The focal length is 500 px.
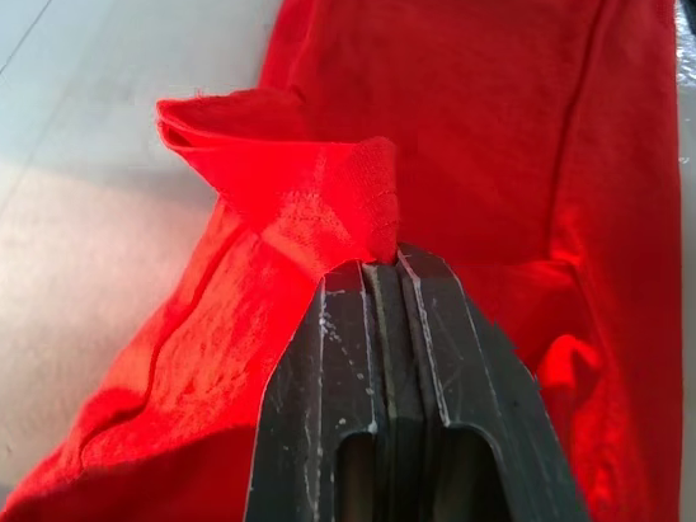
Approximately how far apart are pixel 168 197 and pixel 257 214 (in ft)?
0.219

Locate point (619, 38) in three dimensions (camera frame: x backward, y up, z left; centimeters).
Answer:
(-26.1, 11.7, -14.3)

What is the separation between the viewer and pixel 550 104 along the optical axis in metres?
0.232

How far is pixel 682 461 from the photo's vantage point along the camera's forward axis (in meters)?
0.164

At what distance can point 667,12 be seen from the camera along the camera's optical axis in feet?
0.898

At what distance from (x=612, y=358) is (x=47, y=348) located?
0.182 m

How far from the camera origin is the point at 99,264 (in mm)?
157

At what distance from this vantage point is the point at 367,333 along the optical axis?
0.214 ft

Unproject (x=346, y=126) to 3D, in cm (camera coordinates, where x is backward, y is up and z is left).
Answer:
(-20.3, 5.5, 0.1)

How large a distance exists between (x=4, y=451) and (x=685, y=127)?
313mm

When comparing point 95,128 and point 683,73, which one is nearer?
point 95,128

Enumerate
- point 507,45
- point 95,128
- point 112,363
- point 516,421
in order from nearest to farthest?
point 516,421
point 112,363
point 95,128
point 507,45

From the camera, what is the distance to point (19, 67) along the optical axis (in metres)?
0.193

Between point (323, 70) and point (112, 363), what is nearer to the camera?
point (112, 363)

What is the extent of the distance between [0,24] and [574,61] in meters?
0.267

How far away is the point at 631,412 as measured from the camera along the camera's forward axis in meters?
0.168

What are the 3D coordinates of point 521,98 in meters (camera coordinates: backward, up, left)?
(-0.231, 0.076, -0.081)

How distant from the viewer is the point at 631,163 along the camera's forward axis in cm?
22.1

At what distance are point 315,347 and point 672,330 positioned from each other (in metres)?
0.176

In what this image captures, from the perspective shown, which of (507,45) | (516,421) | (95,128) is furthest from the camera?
(507,45)

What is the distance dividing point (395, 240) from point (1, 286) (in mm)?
129

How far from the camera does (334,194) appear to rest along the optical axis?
99mm

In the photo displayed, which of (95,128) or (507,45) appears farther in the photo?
(507,45)
